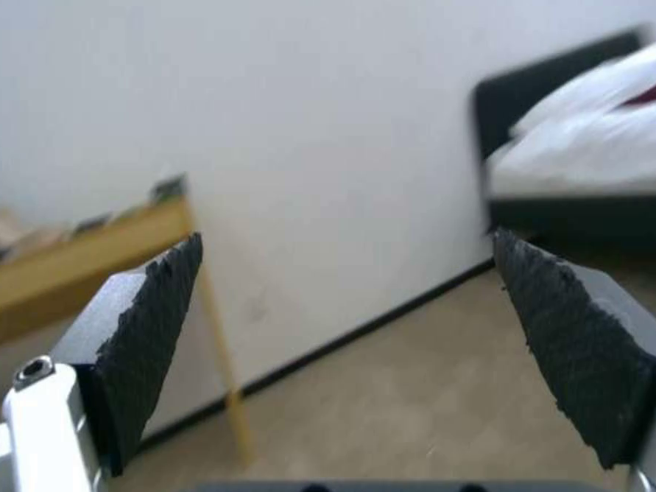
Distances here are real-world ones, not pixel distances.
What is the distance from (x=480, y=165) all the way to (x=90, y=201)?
1.958 metres

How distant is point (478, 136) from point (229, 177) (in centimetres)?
137.1

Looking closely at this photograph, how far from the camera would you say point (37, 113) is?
4.653 feet

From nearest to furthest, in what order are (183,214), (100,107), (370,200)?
1. (183,214)
2. (100,107)
3. (370,200)

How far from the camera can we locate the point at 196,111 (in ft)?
5.211

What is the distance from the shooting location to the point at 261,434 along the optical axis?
4.684ft

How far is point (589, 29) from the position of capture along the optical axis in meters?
2.226

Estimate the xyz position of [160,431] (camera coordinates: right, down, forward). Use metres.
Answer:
(-0.755, 0.628, 1.598)

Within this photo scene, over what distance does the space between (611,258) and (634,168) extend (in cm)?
53.9

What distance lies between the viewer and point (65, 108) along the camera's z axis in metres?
1.443

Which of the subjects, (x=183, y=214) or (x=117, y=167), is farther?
(x=117, y=167)

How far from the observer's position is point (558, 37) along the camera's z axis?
216.0 centimetres

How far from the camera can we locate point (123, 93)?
1500 millimetres

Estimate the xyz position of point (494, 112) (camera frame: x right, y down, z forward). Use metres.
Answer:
(0.919, -0.554, 2.006)

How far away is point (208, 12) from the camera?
1.580 meters

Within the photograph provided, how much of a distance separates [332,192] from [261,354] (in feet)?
2.255

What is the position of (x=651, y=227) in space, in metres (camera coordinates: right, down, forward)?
(1.170, -0.051, 1.322)

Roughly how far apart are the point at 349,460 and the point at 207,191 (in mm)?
1045

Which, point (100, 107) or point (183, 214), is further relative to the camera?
point (100, 107)

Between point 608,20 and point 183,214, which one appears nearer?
point 183,214

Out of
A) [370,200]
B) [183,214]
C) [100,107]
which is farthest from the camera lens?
[370,200]

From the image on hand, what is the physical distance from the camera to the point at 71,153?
1.459 meters

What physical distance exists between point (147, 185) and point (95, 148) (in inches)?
8.99
